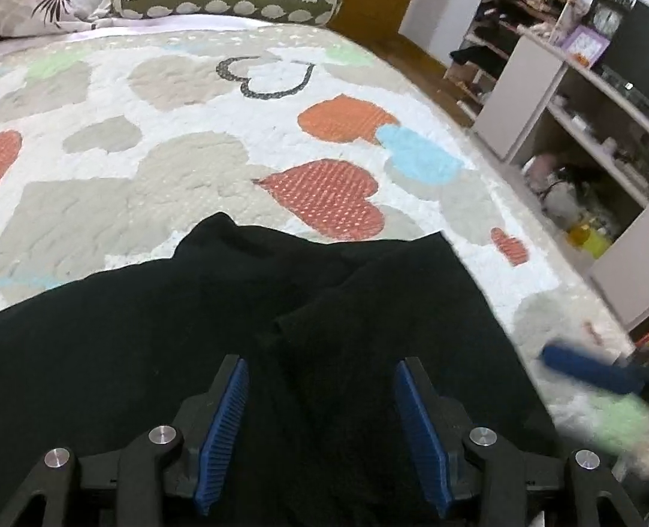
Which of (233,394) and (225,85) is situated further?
(225,85)

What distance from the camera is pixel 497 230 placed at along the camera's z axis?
12.15 inches

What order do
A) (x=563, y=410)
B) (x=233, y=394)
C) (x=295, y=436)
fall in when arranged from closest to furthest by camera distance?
(x=233, y=394), (x=295, y=436), (x=563, y=410)

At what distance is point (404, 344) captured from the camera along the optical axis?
0.173 meters

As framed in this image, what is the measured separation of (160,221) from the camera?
0.704 ft

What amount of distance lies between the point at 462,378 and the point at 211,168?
0.715ft

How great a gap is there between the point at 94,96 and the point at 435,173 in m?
0.348

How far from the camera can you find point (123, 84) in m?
0.311

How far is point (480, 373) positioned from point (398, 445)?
65mm

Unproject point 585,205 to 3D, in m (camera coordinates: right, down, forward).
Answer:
(1.047, -0.245, 1.197)

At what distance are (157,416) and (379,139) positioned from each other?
303 millimetres

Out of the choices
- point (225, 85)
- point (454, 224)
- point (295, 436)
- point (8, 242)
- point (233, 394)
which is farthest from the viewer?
point (225, 85)

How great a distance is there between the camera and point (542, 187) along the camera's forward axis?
1.322 metres

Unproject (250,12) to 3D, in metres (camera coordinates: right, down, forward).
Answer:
(-0.129, -0.445, 0.532)

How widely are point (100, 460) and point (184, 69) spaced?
1.314 ft

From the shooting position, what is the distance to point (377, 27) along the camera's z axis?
2.648 m

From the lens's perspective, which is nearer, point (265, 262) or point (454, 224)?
point (265, 262)

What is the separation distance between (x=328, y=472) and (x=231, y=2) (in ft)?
2.211

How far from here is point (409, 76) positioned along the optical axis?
86.21 inches

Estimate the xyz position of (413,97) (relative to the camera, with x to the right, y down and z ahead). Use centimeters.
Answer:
(11.7, -22.0, 44.3)

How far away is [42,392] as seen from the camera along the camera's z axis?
0.114 metres

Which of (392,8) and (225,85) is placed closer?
(225,85)

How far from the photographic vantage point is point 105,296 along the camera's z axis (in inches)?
5.94
